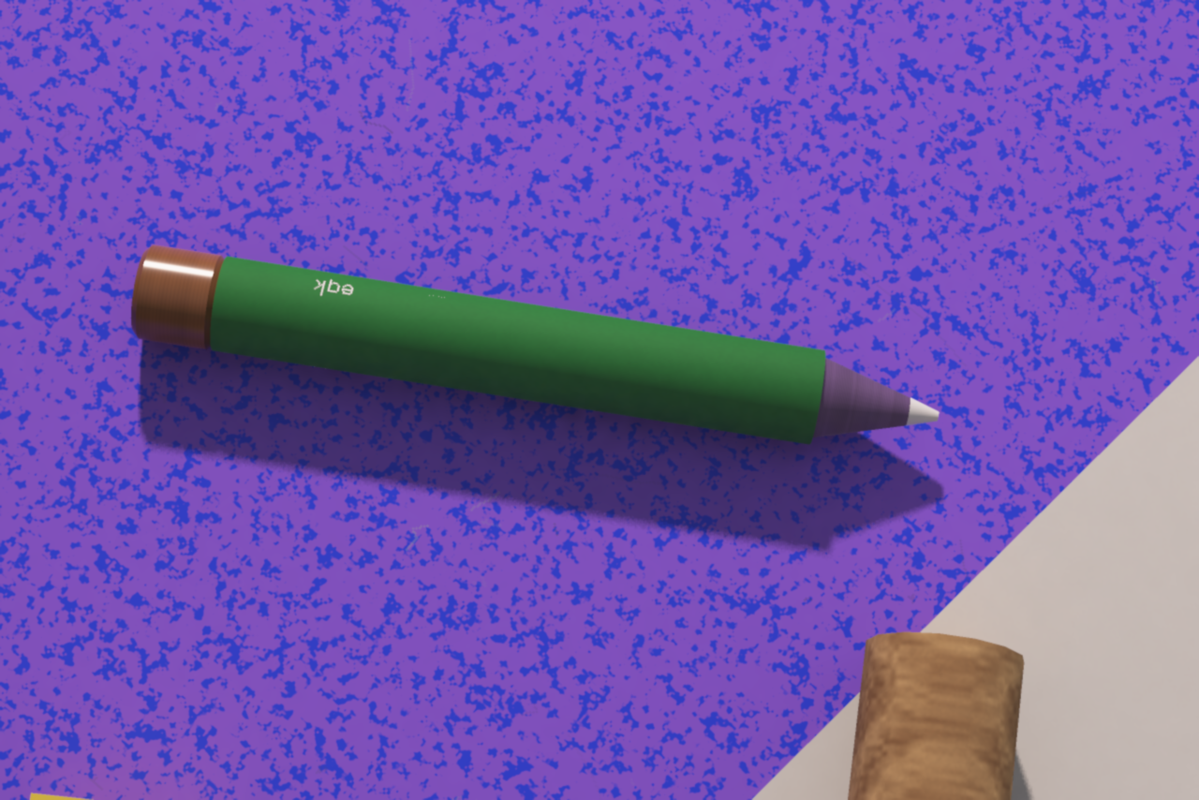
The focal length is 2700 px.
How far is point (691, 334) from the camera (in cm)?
43.5
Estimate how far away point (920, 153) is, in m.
0.46
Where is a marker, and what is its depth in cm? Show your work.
Location: (507, 348)
Edge pixels: (133, 289), (938, 416)
Apparent span = sqrt((938 - 133)^2 + (416 - 289)^2) = 815 px
Actual span ≈ 13.1 cm
Distance = focal length * actual span / apparent span = 2700 * 13.1 / 815 = 43.4 cm
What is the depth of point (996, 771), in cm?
40.8
